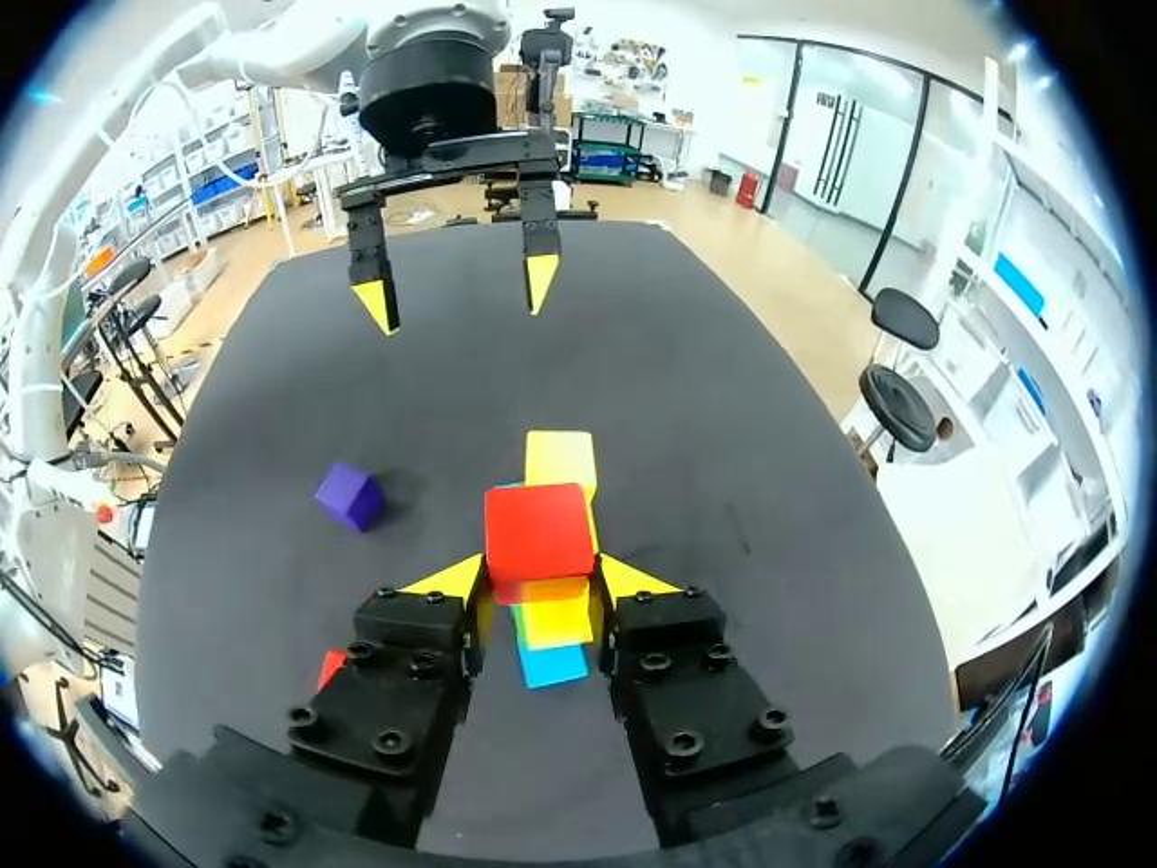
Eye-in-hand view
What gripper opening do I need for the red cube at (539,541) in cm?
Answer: around 2.9 cm
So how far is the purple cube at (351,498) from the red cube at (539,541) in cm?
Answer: around 16.3 cm
